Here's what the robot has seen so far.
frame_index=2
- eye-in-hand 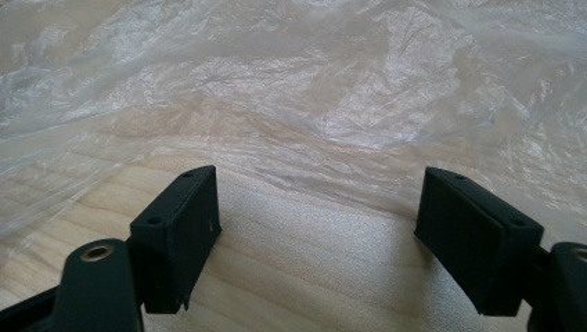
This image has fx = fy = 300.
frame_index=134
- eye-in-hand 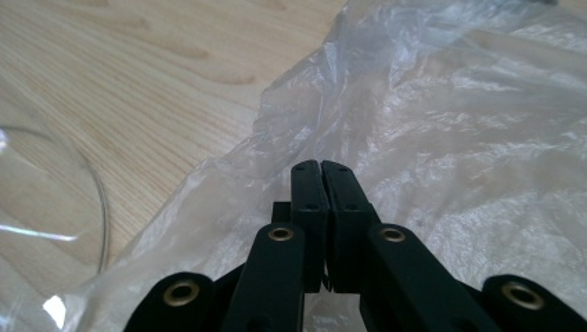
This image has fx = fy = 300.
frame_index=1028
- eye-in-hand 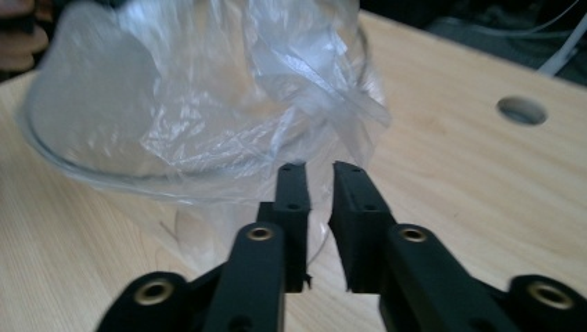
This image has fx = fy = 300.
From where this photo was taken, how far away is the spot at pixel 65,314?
Roughly 8.9 inches.
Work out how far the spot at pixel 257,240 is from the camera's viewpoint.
Roughly 2.5 inches.
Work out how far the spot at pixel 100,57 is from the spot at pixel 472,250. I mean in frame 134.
Roughly 8.0 inches.
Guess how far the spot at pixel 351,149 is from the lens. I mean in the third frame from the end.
Roughly 4.8 inches.
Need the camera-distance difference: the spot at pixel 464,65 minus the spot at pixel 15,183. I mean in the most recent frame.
Roughly 3.3 inches.
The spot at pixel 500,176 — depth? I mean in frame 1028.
Roughly 11.1 inches.
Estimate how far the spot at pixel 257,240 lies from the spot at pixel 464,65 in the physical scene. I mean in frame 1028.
Roughly 17.1 inches.
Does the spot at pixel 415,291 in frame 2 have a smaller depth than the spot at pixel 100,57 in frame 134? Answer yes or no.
Yes.
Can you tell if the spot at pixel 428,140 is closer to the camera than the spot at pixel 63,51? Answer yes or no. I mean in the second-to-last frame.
Yes.
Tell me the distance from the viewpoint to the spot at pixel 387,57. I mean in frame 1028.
Roughly 16.6 inches.
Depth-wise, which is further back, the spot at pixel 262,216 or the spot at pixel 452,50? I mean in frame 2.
The spot at pixel 452,50.
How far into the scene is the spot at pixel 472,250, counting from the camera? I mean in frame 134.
Roughly 4.4 inches.
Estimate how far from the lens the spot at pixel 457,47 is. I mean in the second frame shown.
Roughly 6.4 inches.
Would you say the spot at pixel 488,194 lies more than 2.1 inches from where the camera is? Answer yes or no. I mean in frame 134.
Yes.
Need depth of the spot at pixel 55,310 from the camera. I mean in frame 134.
Roughly 4.1 inches.
